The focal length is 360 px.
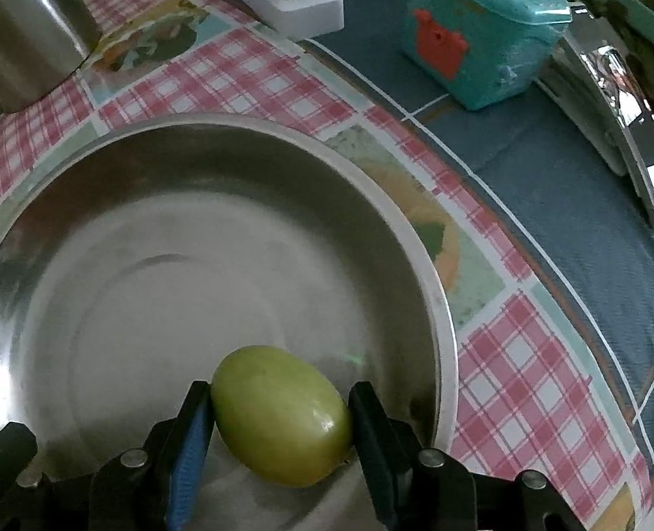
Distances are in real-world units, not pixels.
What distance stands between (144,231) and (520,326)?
0.19 metres

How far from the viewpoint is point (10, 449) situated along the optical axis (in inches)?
3.32

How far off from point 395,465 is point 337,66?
218 millimetres

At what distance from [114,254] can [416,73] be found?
0.21 m

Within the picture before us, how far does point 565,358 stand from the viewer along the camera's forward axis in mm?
144

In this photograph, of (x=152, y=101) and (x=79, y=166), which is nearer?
(x=79, y=166)

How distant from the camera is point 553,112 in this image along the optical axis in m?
0.20

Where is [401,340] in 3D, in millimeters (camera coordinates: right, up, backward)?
(29, -28, -131)

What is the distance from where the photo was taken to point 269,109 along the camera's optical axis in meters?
0.19

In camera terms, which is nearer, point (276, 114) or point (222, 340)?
point (222, 340)

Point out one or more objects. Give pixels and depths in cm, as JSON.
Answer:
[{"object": "green oval fruit", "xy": [282, 414], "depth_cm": 9.4}, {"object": "teal box", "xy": [479, 32], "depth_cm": 14.4}]

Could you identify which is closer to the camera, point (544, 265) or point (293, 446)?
point (293, 446)

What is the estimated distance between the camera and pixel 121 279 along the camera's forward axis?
0.512 feet

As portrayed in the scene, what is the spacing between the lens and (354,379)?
0.460 feet

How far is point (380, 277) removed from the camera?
139 millimetres

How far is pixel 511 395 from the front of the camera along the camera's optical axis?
5.45 inches

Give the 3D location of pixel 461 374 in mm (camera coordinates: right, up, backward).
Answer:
(59, -45, -143)

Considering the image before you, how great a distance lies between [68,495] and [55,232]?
14.9 centimetres
